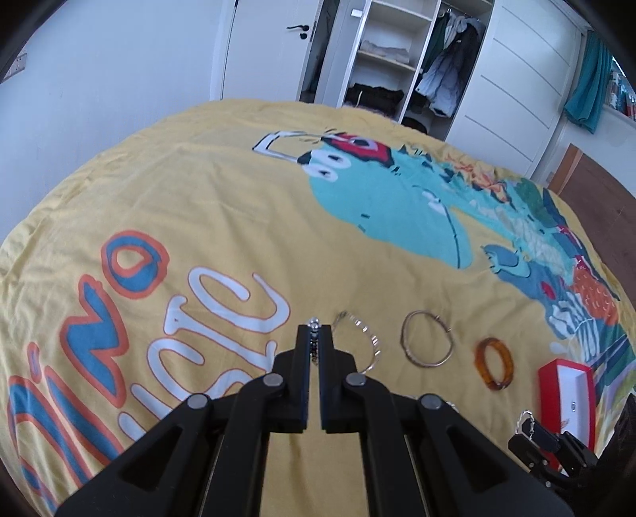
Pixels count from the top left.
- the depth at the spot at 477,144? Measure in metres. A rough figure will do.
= 1.10
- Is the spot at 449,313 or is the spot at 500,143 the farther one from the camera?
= spot at 500,143
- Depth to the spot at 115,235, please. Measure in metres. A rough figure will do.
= 0.24
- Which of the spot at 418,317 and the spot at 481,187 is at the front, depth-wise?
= spot at 418,317
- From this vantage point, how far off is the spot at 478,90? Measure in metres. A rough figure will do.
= 0.86
